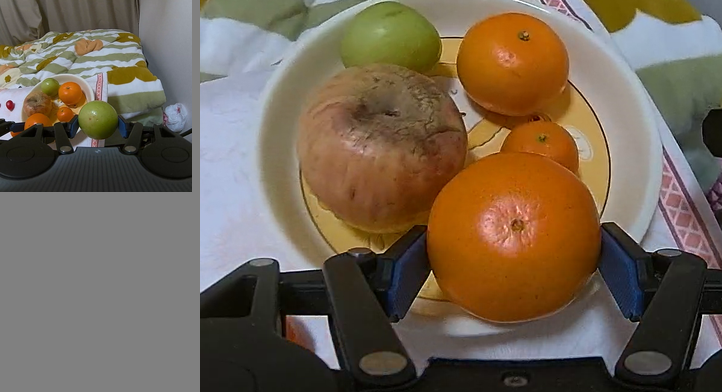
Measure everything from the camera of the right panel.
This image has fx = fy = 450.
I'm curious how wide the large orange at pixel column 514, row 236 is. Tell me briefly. Just about 53 millimetres.
